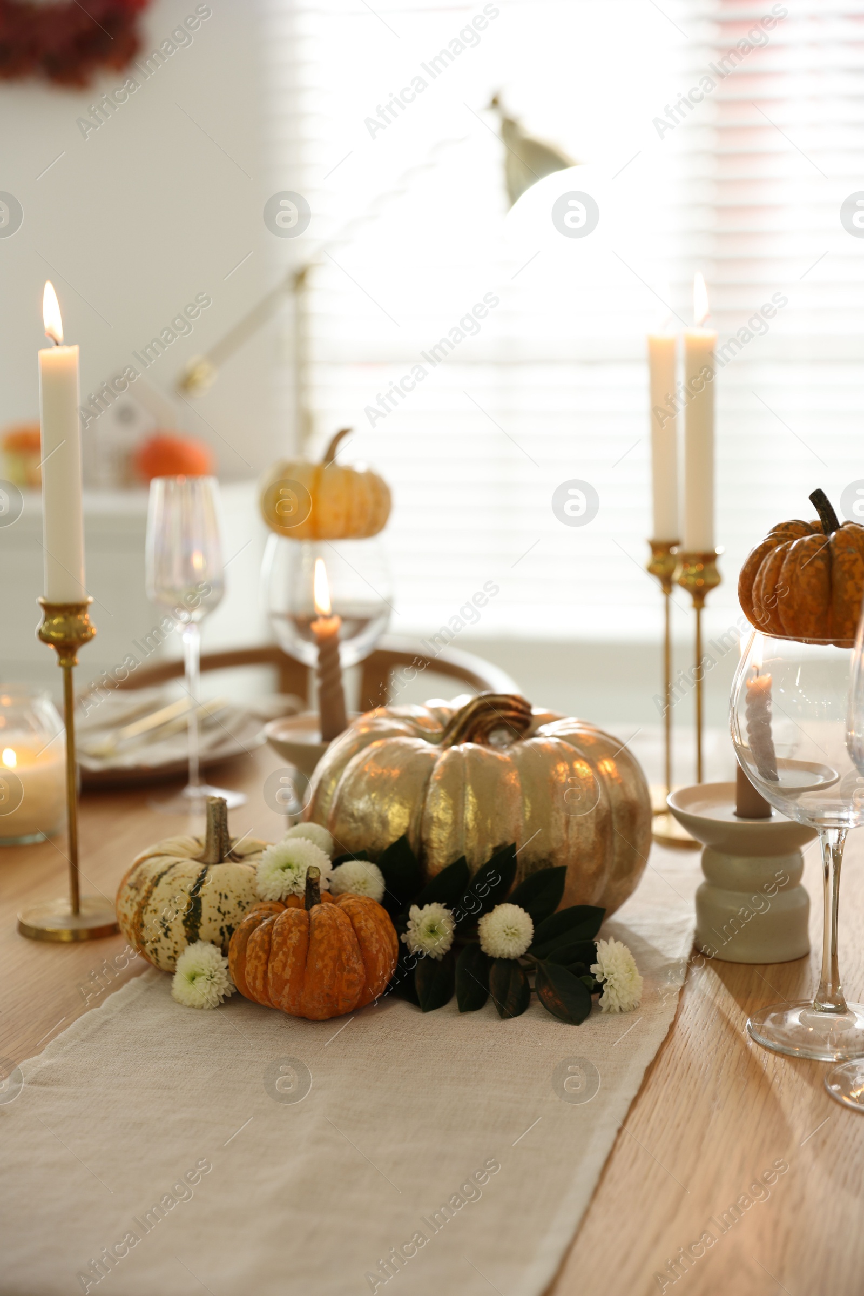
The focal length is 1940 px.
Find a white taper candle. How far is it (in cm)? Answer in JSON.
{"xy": [60, 464], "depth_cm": 116.2}
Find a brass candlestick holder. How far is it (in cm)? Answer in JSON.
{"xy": [75, 907], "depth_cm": 117.8}
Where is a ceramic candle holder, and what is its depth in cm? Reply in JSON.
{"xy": [746, 879], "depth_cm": 110.2}
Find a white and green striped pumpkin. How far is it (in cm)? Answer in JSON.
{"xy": [188, 891], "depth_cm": 106.5}
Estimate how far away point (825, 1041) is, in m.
1.000
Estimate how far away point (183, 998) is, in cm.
104.4
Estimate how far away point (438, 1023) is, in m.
1.025
